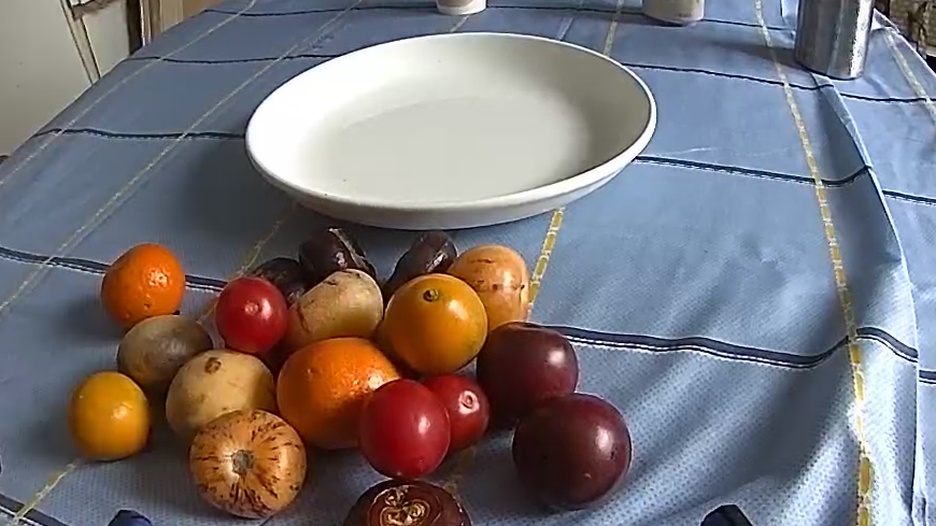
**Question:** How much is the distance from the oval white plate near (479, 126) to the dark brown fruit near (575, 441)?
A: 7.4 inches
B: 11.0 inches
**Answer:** B

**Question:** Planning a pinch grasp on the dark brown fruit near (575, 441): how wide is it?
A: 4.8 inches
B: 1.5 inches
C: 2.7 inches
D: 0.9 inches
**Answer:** B

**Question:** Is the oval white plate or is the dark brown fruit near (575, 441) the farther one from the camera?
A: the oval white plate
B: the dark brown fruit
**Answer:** A

